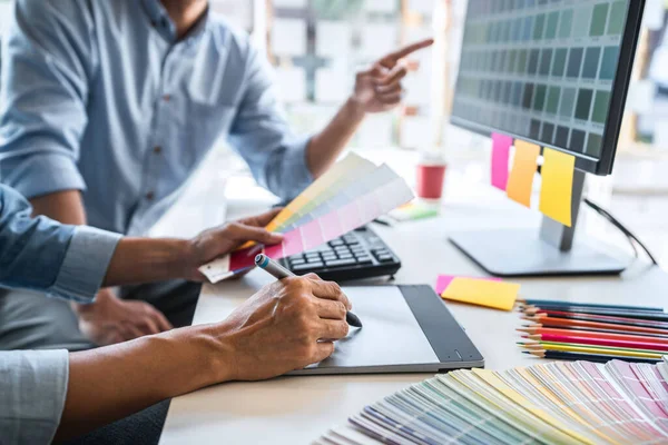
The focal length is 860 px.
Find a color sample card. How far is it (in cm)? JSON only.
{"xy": [317, 228], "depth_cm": 92.2}
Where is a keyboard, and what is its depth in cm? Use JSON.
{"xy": [347, 258], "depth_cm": 92.9}
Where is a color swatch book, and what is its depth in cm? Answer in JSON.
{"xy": [324, 213], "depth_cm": 93.6}
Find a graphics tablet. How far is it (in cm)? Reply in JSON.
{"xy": [399, 336], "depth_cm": 77.8}
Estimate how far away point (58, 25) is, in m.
1.191
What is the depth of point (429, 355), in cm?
74.5
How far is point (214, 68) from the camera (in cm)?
136.3
